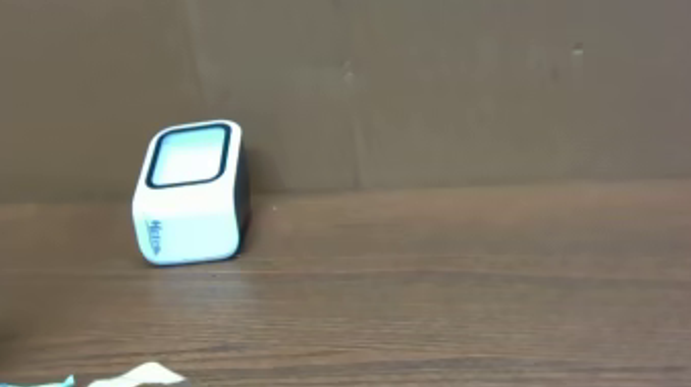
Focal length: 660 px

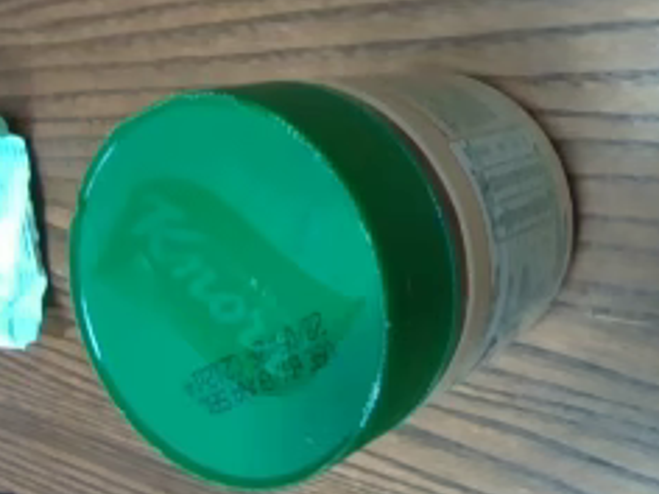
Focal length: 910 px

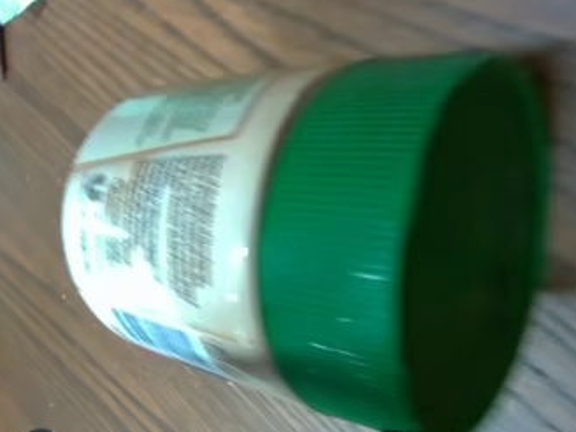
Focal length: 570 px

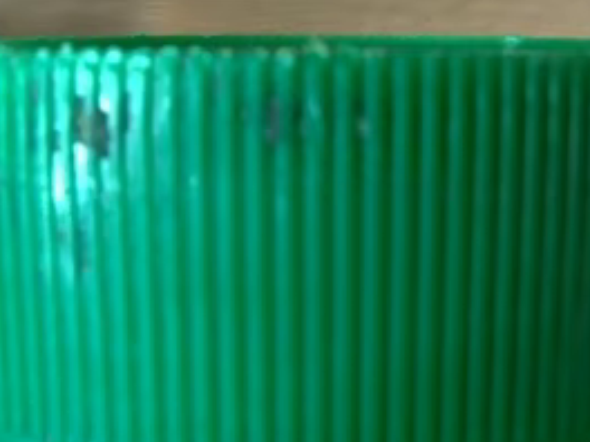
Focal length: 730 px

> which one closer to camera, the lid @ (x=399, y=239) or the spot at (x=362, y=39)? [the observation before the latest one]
The lid @ (x=399, y=239)
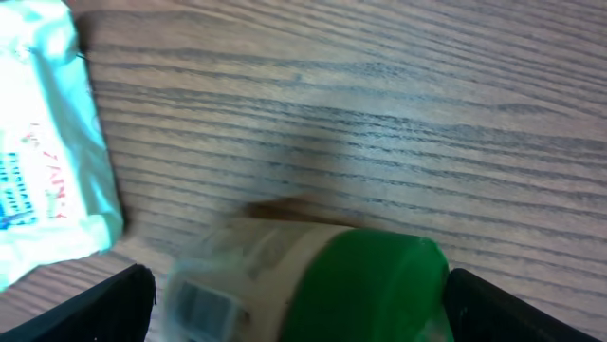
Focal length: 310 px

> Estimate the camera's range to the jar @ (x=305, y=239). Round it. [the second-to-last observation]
About 0.05 m
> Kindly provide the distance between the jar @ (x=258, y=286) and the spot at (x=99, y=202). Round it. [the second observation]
About 0.03 m
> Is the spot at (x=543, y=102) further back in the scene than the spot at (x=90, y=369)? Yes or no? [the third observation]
No
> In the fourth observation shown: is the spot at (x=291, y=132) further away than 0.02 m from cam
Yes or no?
Yes
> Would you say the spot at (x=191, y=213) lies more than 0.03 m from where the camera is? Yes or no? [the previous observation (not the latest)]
Yes
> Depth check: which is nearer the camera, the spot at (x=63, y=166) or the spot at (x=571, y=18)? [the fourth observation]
The spot at (x=63, y=166)
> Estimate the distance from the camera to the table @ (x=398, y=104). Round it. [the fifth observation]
About 0.15 m
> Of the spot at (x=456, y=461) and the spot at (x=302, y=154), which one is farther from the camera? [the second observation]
The spot at (x=456, y=461)
